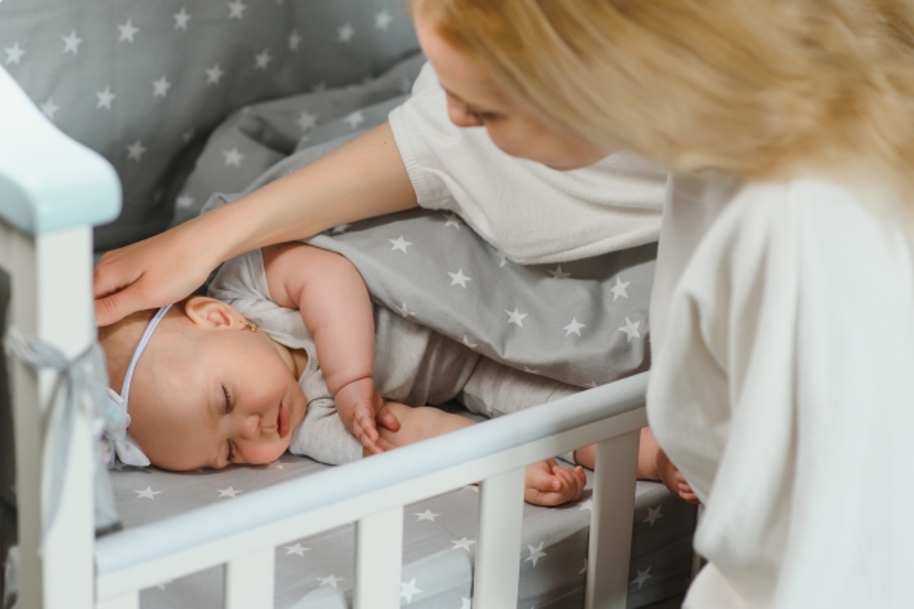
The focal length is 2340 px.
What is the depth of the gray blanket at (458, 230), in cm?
171.2
